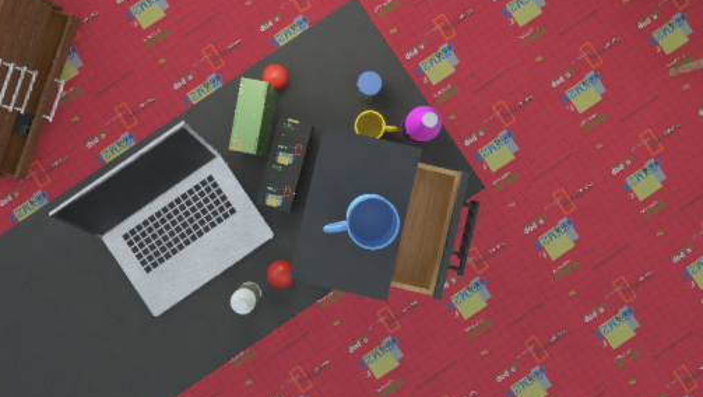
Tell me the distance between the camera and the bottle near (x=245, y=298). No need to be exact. 1.7 m from the camera.
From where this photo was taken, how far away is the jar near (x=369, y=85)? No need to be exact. Around 1.7 m.
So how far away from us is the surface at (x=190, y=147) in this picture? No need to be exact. Its depth is about 1.7 m.
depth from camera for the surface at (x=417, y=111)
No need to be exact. It's about 1.6 m away.
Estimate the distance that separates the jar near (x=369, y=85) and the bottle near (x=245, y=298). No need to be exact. Close to 0.6 m.
